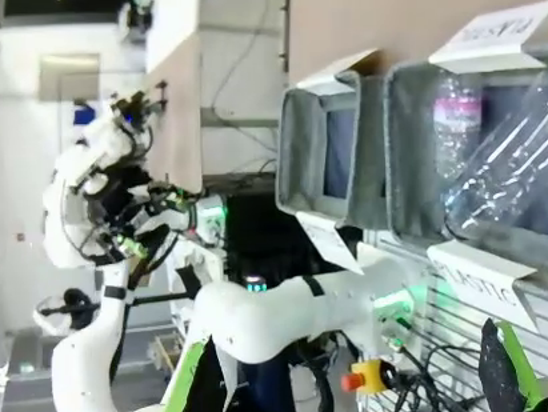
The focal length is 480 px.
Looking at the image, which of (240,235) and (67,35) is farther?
(67,35)

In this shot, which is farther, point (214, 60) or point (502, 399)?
point (214, 60)

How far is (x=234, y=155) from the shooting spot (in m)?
2.551

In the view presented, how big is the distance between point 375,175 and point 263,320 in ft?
0.991

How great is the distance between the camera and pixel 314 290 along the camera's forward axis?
0.867 meters

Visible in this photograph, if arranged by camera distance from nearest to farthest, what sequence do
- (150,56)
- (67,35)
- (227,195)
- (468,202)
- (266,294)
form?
(468,202) < (266,294) < (227,195) < (150,56) < (67,35)

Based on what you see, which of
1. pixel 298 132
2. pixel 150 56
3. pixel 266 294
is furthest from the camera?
pixel 150 56

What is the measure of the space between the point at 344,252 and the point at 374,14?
386 millimetres

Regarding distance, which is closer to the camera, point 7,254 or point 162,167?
point 162,167

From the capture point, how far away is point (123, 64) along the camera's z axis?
5340mm

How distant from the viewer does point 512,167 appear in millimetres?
495

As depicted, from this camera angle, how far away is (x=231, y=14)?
2177 mm

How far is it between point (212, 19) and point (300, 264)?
1.200 m

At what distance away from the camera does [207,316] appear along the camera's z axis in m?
0.813

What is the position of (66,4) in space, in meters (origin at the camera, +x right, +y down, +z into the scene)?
(-2.447, -2.320, 4.976)

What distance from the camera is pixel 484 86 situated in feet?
1.698

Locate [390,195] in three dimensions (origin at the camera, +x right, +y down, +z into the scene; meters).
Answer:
(0.145, -0.014, 0.600)

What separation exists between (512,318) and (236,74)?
1.953 m

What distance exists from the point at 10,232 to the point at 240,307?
5.216 metres

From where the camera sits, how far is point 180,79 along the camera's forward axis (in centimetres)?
192.9

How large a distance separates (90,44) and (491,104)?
18.069ft

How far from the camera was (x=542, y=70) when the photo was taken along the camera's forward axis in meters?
0.410

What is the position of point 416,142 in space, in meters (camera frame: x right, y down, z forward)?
(0.179, -0.083, 0.596)
